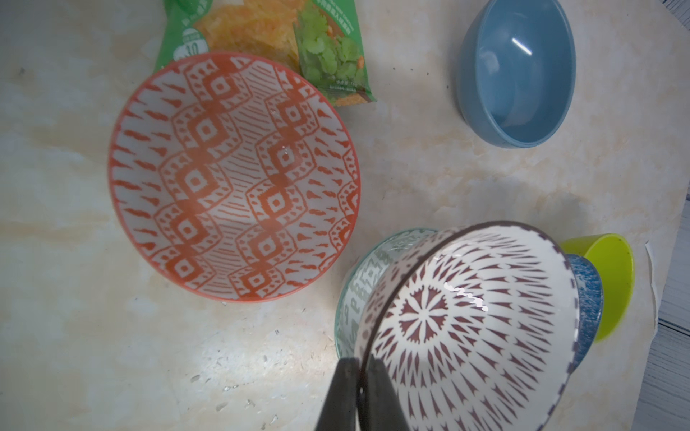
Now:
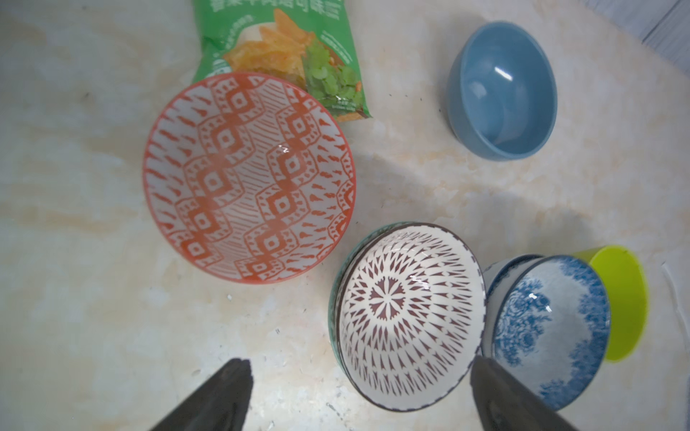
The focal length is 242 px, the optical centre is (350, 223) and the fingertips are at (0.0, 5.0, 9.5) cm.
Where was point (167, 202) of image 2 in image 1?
[144, 216]
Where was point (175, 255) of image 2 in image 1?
[161, 276]
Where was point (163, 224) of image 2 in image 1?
[143, 245]
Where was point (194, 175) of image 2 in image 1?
[172, 177]
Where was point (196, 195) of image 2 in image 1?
[178, 199]
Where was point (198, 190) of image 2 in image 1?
[180, 193]
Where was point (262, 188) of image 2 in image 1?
[253, 184]
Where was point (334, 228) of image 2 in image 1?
[337, 234]
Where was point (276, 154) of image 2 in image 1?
[267, 145]
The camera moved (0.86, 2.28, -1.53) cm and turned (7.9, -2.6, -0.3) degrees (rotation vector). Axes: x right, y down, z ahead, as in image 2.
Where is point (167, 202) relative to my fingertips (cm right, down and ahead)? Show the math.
In image 1: (144, 216)
Lens distortion: small
Without the rotation = (144, 216) rotated by (-7.9, 2.6, 0.3) degrees = (161, 248)
Parallax in y = 248 − 202 = 46 px
Pixels from centre = 248 − 223 = 25 px
Depth = (focal length × move down − pixels from centre × move ahead) ÷ parallax = (242 × 2.28 − 25 × (-1.53)) ÷ 46 = (551.76 − (-38.25)) ÷ 46 = 590.01 ÷ 46 = 12.8 cm
Right of the camera = (x − centre x) × depth ÷ focal length = (167 − 350) × 12.8 ÷ 242 = -9.7 cm
Down from the camera = (y − centre y) × depth ÷ focal length = (202 − 223) × 12.8 ÷ 242 = -1.1 cm
From the fingertips = (right, down, depth) − fingertips = (-9.7, -1.1, 12.8) − (0.0, 5.0, 9.5) = (-9.7, -6.1, 3.3) cm
Between the fingers? no
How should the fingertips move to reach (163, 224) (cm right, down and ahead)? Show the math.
In image 1: (143, 245)
Lens distortion: small
Without the rotation = (143, 245) rotated by (-7.9, 2.6, 0.3) degrees = (157, 277)
Parallax in y = 277 − 224 = 53 px
Pixels from centre = 277 − 223 = 54 px
Depth = (focal length × move down − pixels from centre × move ahead) ÷ parallax = (242 × 2.28 − 54 × (-1.53)) ÷ 53 = (551.76 − (-82.62)) ÷ 53 = 634.38 ÷ 53 = 12.0 cm
Right of the camera = (x − centre x) × depth ÷ focal length = (163 − 350) × 12.0 ÷ 242 = -9.3 cm
Down from the camera = (y − centre y) × depth ÷ focal length = (224 − 223) × 12.0 ÷ 242 = 0.0 cm
From the fingertips = (right, down, depth) − fingertips = (-9.3, 0.0, 12.0) − (0.0, 5.0, 9.5) = (-9.3, -5.0, 2.5) cm
Between the fingers? no
